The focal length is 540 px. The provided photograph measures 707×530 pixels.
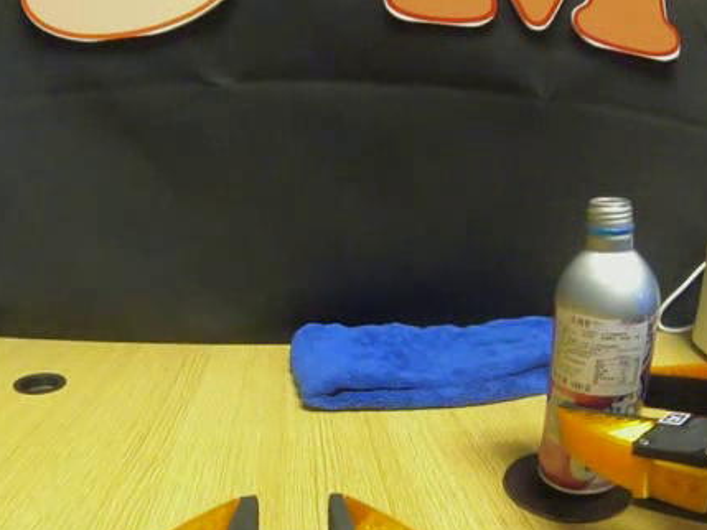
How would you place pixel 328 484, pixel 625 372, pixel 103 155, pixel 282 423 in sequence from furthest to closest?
pixel 103 155, pixel 282 423, pixel 328 484, pixel 625 372

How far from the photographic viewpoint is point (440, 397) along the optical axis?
43.6cm

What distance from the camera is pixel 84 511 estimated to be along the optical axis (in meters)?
0.265

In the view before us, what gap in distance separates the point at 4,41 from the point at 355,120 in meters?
0.426

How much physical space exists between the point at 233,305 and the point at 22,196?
29.2cm

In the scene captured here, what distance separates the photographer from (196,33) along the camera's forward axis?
49.3cm

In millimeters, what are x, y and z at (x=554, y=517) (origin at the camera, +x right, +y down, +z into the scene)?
(127, 169, 269)

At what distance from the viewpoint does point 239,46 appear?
0.500 metres

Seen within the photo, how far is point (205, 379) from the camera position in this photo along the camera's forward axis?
1.654 ft

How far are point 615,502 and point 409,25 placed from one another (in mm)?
515

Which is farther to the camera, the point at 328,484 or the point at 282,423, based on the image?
the point at 282,423

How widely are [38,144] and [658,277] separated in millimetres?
765

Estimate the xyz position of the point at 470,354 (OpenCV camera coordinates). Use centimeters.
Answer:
(11.5, 9.8, 49.9)

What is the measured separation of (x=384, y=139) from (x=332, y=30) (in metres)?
0.143

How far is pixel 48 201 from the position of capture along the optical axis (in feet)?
1.733

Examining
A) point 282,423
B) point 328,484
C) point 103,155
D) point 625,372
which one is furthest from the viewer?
point 103,155

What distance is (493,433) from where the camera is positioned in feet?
1.267

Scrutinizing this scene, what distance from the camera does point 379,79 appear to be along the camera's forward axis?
20.42 inches

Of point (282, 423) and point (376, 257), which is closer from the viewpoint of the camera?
point (282, 423)

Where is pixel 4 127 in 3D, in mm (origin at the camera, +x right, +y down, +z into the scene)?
(-395, -188, 492)

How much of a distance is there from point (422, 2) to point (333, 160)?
8.61 inches

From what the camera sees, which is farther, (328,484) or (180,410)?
(180,410)

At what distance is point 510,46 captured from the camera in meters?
0.497
